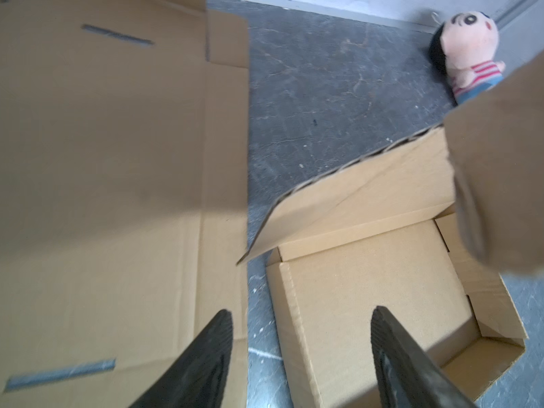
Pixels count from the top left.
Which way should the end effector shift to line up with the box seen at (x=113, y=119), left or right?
Left

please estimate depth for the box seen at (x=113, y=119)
About 20.8 cm

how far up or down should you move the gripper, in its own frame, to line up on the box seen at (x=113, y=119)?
Up by 5.0 cm

